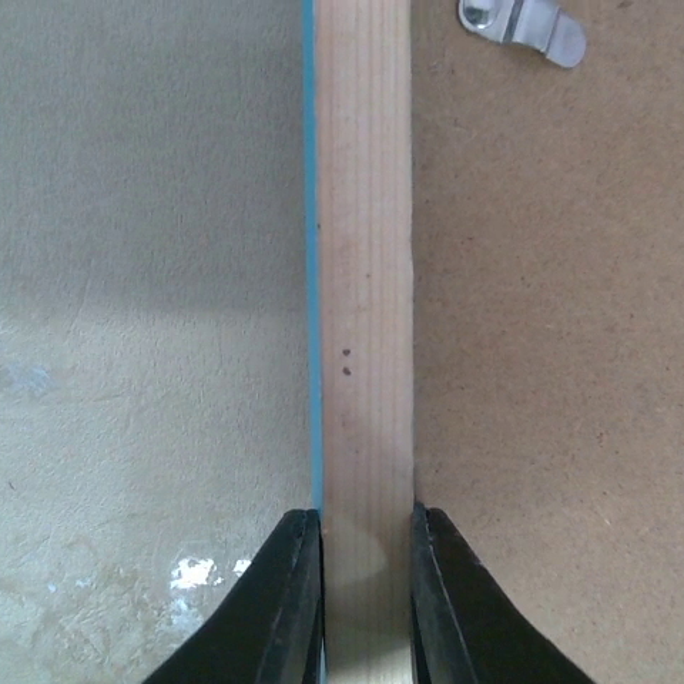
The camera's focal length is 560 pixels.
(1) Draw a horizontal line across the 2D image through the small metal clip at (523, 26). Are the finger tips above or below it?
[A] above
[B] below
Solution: [B] below
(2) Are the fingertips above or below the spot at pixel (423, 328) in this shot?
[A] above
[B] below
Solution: [B] below
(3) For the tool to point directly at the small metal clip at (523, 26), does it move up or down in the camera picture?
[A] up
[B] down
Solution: [A] up
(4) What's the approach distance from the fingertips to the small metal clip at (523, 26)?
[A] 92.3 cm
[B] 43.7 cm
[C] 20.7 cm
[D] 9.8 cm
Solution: [D] 9.8 cm
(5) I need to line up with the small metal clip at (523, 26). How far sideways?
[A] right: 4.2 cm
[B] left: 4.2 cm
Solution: [A] right: 4.2 cm
